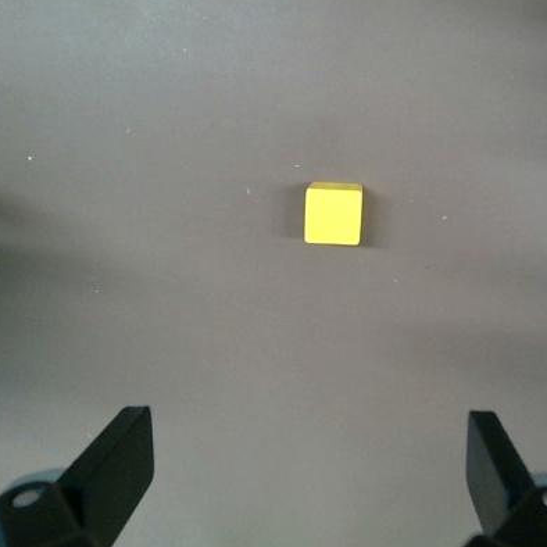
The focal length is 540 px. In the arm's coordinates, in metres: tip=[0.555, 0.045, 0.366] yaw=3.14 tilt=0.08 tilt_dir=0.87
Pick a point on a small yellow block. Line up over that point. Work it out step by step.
Small yellow block: at (333, 211)
Where the gripper would land: (353, 230)
Error right in the picture ≈ -0.018 m
Error up in the picture ≈ 0.018 m
Picture right, in the arm's axes = (cos(yaw), sin(yaw)) = (cos(3.14), sin(3.14)) = (-1.000, 0.002)
Picture up, in the arm's axes = (-sin(yaw), cos(yaw)) = (-0.002, -1.000)
Move = error right * picture right + error up * picture up = -0.018 * (-1.000, 0.002) + 0.018 * (-0.002, -1.000) = (0.018, -0.018) m
New position = tip + move = (0.555, 0.045) + (0.018, -0.018) = (0.573, 0.027) m
Length of the move = sqrt(0.018^2 + (-0.018)^2) = 0.025 m
Lined up already (within 0.02 m)? 0.025 >= 0.02, so no
